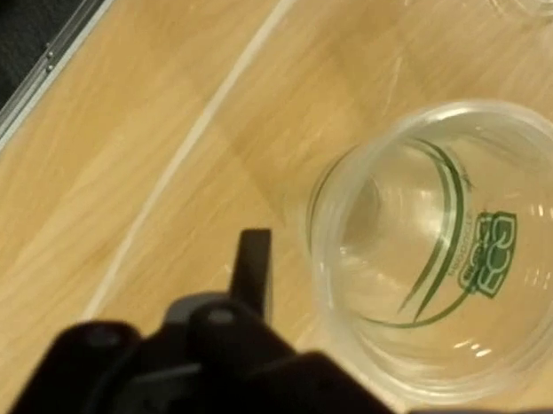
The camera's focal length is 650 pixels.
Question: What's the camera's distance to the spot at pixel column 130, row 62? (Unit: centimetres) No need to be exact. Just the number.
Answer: 28

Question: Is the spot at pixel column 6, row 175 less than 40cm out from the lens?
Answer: yes

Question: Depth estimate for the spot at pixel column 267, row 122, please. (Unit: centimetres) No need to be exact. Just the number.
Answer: 30

